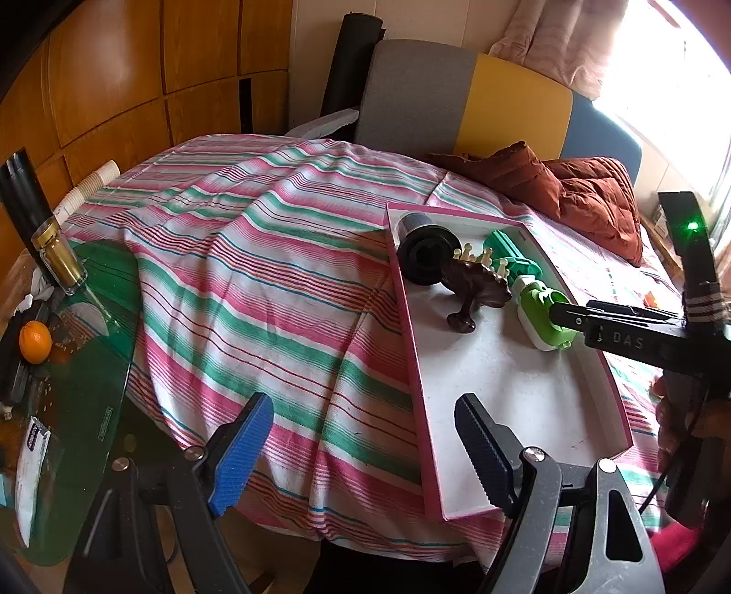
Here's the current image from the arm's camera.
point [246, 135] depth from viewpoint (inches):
21
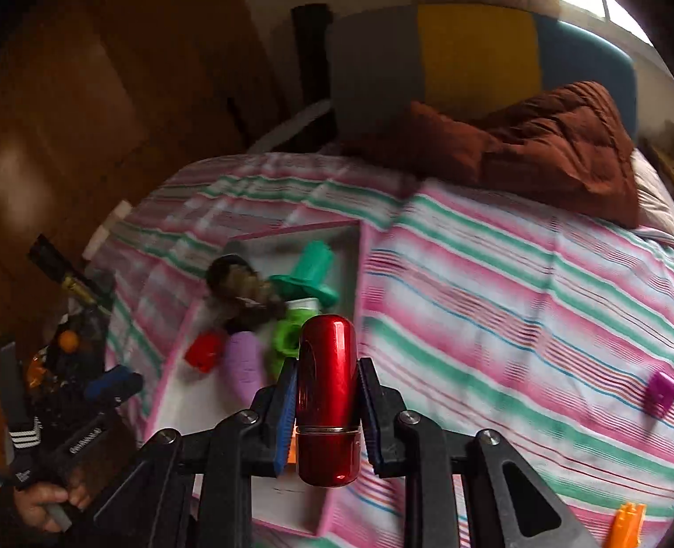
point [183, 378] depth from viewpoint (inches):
10
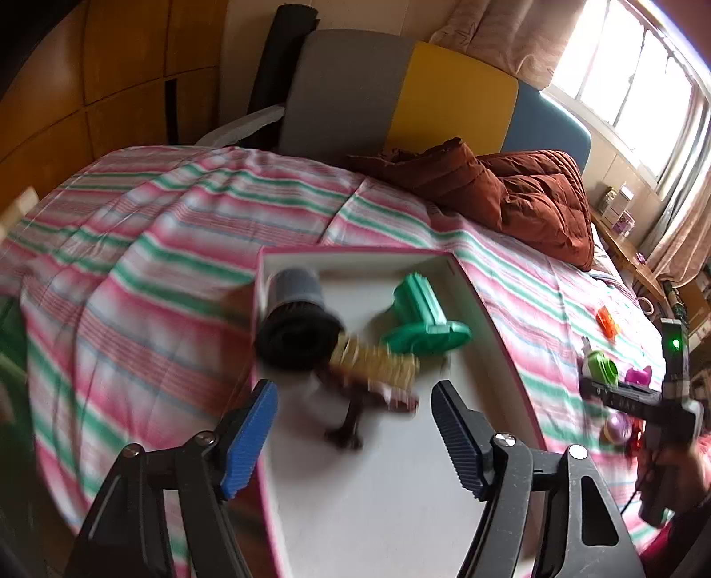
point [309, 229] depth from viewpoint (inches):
11
